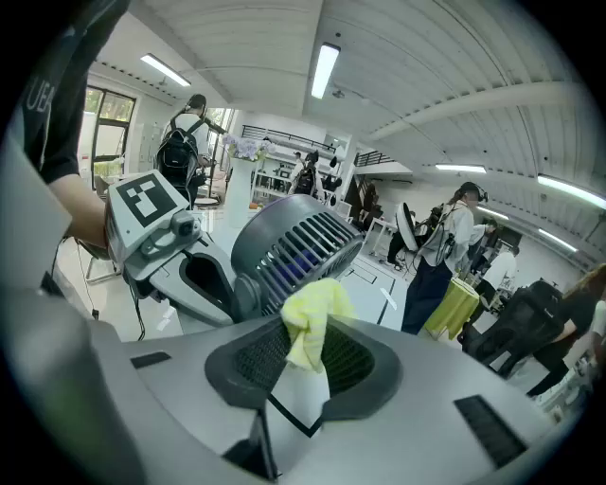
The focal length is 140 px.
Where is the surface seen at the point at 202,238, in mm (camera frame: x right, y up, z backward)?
(-138, 8, -165)

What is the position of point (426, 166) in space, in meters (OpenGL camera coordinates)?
(3.675, 2.395, -3.264)

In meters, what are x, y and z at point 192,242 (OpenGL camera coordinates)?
(-0.140, 0.002, -0.149)

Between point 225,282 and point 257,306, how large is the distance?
6.1cm

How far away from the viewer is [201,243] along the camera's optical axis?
6.30 inches

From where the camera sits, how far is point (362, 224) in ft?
13.202

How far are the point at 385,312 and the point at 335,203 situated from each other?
338.3 centimetres

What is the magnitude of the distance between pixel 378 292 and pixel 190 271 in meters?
0.424

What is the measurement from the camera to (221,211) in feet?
1.942

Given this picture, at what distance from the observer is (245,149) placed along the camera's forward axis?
14.95 inches

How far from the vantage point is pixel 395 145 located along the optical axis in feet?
9.951

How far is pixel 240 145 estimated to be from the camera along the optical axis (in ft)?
1.226

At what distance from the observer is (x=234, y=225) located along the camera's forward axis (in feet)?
1.590

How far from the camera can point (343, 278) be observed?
15.35 inches

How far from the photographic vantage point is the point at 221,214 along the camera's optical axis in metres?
0.564

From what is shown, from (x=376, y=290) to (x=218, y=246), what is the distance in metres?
0.398

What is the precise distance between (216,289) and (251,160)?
418 millimetres

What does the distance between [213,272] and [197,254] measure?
0.102ft
